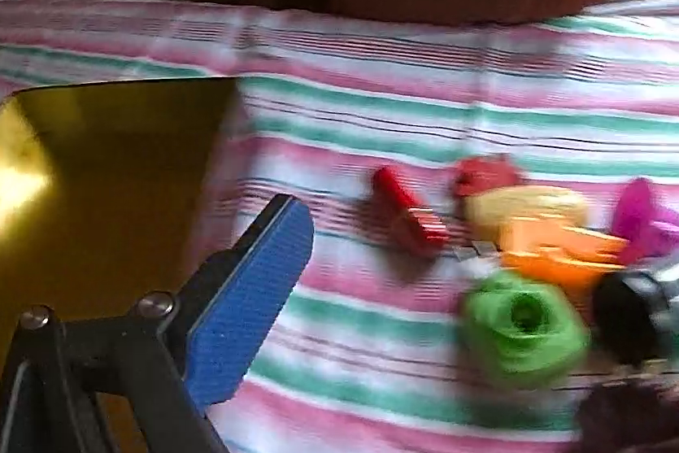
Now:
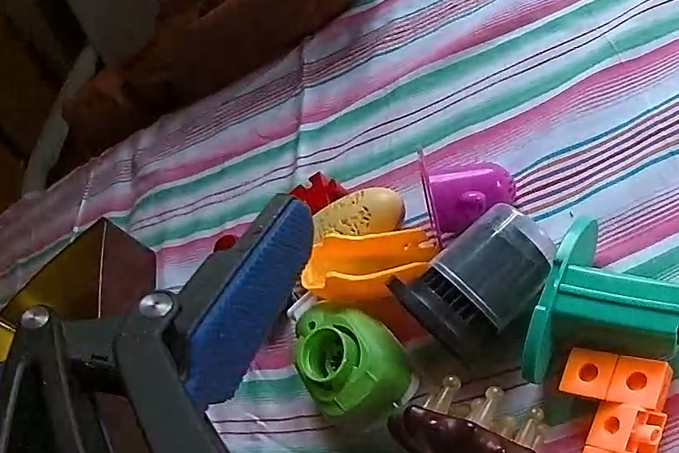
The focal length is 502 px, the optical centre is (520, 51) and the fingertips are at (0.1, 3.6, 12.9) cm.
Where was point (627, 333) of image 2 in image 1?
out of view
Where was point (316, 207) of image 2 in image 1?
[499, 182]
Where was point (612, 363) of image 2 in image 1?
out of view
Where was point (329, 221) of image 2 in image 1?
[526, 202]
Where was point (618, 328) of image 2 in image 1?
out of view
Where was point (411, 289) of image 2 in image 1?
[626, 282]
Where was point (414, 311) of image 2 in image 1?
[610, 302]
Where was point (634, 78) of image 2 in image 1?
out of view
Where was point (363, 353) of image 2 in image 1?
[559, 324]
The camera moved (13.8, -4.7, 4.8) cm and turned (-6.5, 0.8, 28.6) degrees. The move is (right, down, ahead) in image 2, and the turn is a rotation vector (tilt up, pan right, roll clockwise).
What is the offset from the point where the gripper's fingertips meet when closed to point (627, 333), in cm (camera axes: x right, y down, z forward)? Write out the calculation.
Match in image 1: out of view, so can't triangulate
Depth ≈ 16.0 cm
Right of the camera ≈ 3.9 cm
Down from the camera ≈ 10.3 cm
Offset = (right, down, depth) − fingertips = (3.9, 10.3, 16.0) − (0.1, 3.6, 12.9) = (3.8, 6.7, 3.1) cm
Would closing now pinch that exact spot? no
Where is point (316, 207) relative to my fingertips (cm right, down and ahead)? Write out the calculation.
Match in image 1: (499, 182)
Lens distortion: too large to triangulate
Depth ≈ 27.3 cm
Right of the camera ≈ -12.2 cm
Down from the camera ≈ 9.4 cm
Offset = (right, down, depth) − fingertips = (-12.2, 9.4, 27.3) − (0.1, 3.6, 12.9) = (-12.3, 5.8, 14.4) cm
Would closing now pinch that exact spot? no
